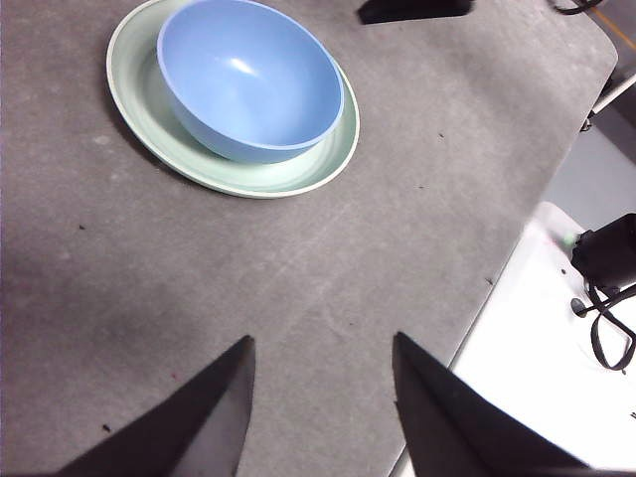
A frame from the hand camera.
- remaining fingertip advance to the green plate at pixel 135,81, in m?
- About 0.251 m along the axis.
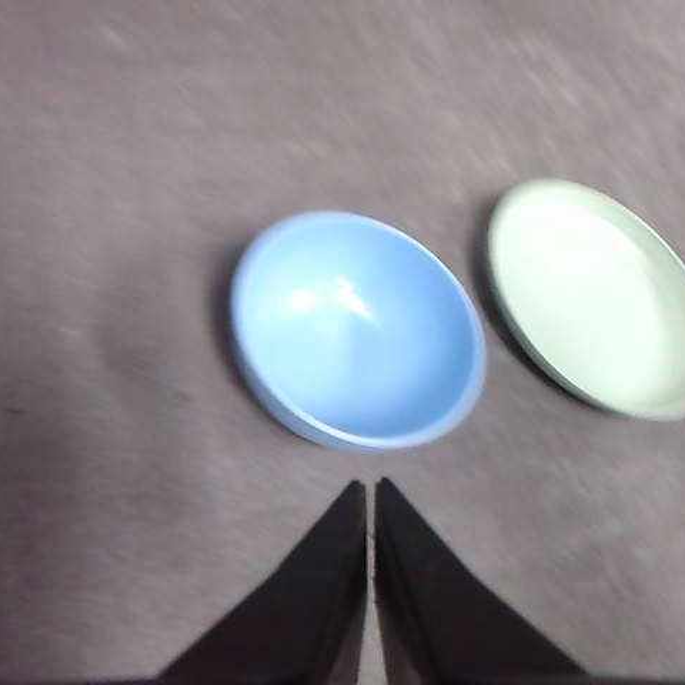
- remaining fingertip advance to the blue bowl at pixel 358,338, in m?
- About 0.258 m along the axis.
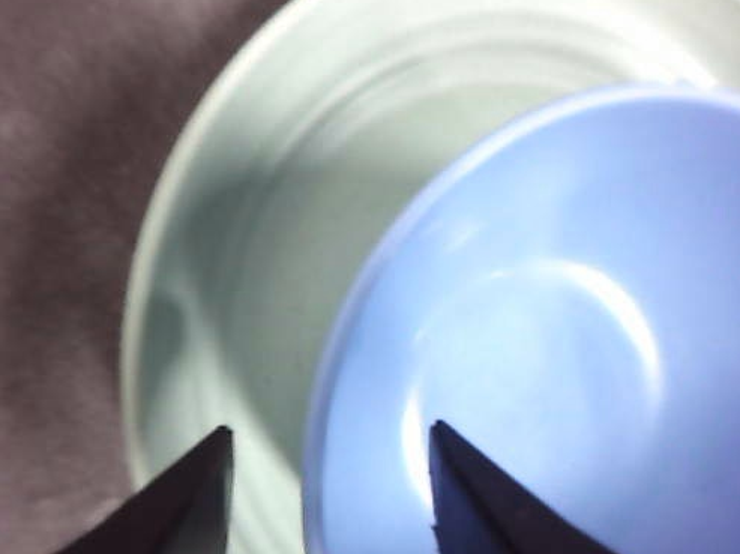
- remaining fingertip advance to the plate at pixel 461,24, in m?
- About 0.073 m along the axis.
